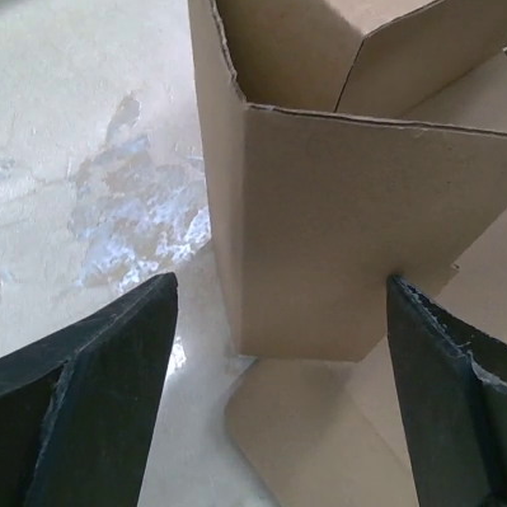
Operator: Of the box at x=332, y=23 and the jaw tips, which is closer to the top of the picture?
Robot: the box at x=332, y=23
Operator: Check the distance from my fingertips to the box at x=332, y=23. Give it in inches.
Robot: about 3.3 inches
